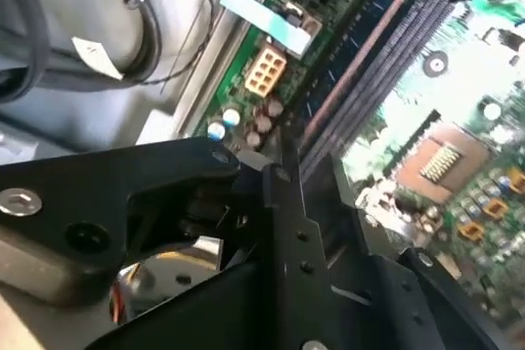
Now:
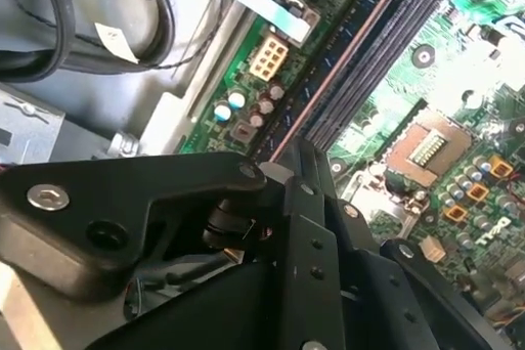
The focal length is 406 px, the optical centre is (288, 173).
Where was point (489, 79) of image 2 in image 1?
[509, 87]
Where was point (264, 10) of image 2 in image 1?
[258, 19]
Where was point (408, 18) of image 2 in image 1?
[420, 24]
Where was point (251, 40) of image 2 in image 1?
[245, 51]
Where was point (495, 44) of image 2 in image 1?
[516, 49]
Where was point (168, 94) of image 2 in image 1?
[157, 111]
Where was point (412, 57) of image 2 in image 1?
[424, 66]
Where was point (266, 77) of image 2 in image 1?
[263, 92]
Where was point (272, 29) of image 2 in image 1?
[268, 39]
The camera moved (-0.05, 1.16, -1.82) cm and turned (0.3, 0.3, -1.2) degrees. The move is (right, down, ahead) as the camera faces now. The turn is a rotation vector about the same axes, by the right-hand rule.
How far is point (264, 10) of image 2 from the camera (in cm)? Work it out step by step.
In image 1: (258, 19)
Lens distortion: small
Without the rotation = (258, 19) rotated by (-0.3, -0.3, 1.2) degrees = (259, 21)
Shift in y = 21 - 10 = 11 px
Pixels from centre = 21 - 173 = -152 px
Depth = (focal length * move down - pixels from centre * move ahead) / shift = (406 * 1.16 - (-152) * (-1.82)) / 11 = (470.96 - 276.64) / 11 = 194.32 / 11 = 17.7 cm
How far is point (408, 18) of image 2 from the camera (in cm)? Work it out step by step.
In image 1: (420, 24)
Lens distortion: small
Without the rotation = (420, 24) rotated by (-0.3, -0.3, 1.2) degrees = (420, 29)
Shift in x = 420 - 408 = 12 px
Pixels from centre = 420 - 288 = 132 px
Depth = (focal length * move right - pixels from centre * move ahead) / shift = (406 * (-0.05) - 132 * (-1.82)) / 12 = (-20.3 - (-240.24)) / 12 = 219.94 / 12 = 18.3 cm
